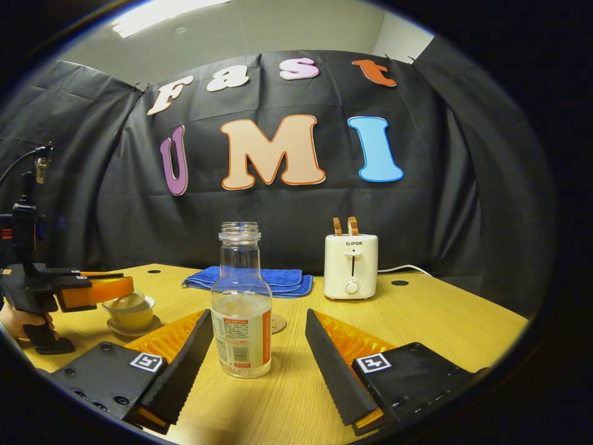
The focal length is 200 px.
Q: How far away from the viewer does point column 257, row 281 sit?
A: It's about 16.8 cm away.
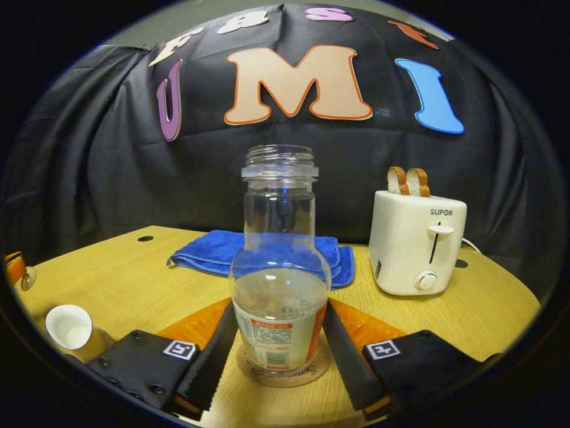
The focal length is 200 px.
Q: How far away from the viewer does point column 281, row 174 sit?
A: It's about 8.6 cm away.
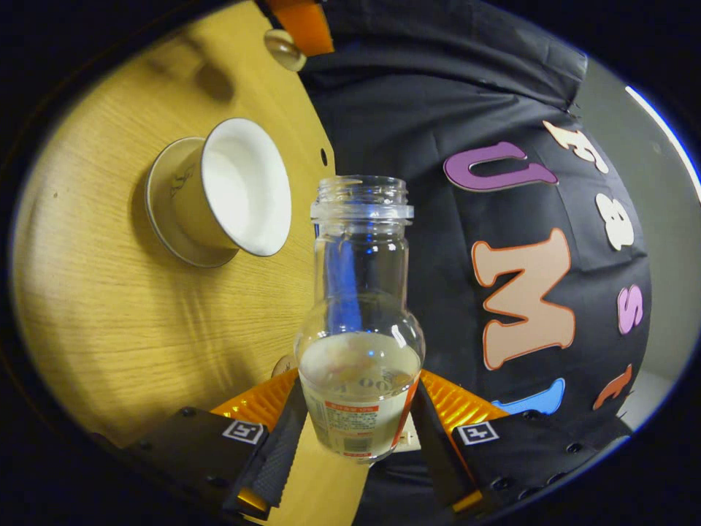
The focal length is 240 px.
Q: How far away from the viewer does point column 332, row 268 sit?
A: It's about 8.9 cm away.
